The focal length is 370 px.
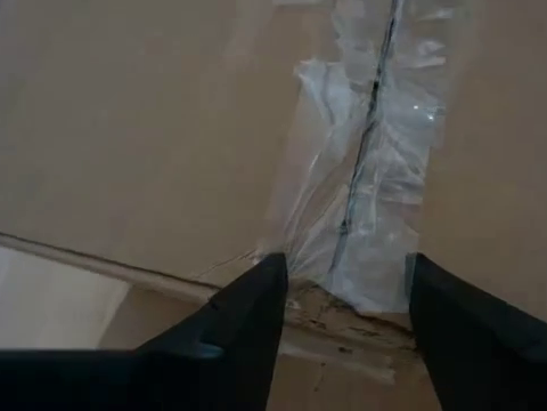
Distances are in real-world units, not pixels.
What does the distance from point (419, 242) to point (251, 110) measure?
0.075m

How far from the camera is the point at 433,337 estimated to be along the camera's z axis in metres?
0.083

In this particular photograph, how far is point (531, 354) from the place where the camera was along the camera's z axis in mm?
52

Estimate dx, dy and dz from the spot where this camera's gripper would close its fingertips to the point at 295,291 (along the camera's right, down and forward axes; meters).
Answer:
(-0.015, 0.005, 0.000)

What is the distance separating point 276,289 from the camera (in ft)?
0.294

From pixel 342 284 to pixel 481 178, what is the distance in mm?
58

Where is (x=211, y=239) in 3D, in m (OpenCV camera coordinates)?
(-0.020, 0.011, 0.123)

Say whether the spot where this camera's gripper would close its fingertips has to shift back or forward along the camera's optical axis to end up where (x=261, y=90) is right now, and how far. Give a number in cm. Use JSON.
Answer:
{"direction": "forward", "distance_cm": 3.1}

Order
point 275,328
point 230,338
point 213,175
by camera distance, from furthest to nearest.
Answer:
point 213,175 > point 275,328 > point 230,338

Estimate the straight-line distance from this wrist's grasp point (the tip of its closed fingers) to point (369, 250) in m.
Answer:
0.010

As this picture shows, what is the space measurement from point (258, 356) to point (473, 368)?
42mm

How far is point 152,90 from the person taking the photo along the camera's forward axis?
149 millimetres

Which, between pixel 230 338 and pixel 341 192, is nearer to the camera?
pixel 230 338

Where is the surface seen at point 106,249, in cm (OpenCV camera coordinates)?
(-5.5, 1.5, 12.9)

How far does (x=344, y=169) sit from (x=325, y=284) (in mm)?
38

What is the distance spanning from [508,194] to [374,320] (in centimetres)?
6.0

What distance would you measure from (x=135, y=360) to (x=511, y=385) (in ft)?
0.186

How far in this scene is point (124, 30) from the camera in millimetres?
159

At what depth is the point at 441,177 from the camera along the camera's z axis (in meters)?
0.116

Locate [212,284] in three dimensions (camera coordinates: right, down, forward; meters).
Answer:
(-0.019, 0.025, 0.119)

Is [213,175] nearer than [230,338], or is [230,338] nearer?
[230,338]

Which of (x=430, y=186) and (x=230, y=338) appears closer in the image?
(x=230, y=338)

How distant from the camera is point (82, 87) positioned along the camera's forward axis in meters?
0.155

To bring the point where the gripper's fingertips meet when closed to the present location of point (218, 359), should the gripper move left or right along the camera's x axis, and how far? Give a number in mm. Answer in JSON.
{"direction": "left", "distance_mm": 30}

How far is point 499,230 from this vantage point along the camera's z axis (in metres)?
0.108

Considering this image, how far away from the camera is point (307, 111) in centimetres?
12.9

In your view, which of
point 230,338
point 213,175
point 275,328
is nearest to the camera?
point 230,338
